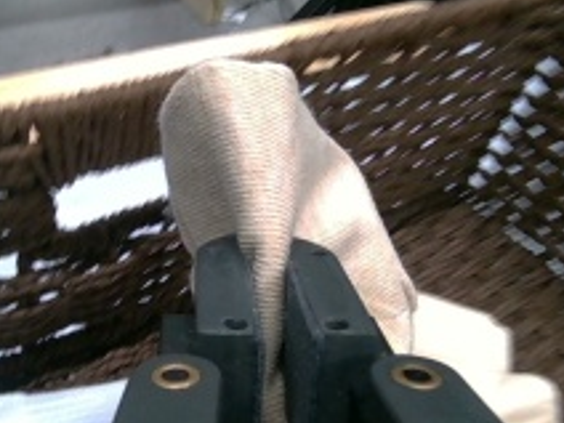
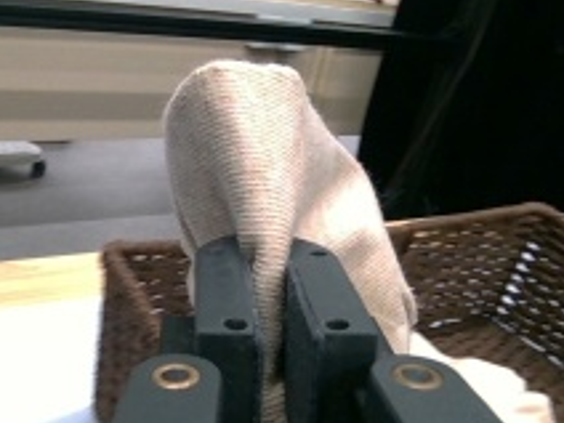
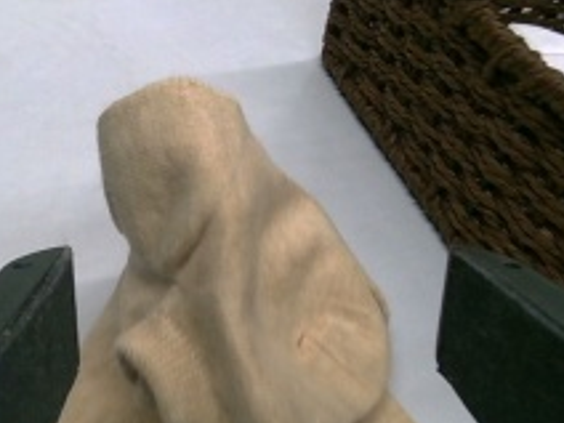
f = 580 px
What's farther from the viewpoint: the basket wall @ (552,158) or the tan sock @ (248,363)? The basket wall
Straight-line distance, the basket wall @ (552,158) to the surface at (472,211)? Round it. Approx. 4 centimeters
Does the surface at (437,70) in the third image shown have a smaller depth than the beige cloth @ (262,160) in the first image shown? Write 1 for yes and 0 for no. 0
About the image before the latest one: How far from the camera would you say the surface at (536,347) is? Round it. Approx. 52 centimeters
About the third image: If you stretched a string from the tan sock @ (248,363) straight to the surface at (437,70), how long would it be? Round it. Approx. 14 centimeters
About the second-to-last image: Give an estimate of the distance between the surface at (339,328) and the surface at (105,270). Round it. Approx. 24 centimeters
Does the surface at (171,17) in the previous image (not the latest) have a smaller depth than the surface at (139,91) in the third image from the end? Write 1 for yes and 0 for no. 0
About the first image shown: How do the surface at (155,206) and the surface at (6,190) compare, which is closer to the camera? The surface at (6,190)
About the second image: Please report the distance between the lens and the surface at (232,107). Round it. Approx. 10 centimeters
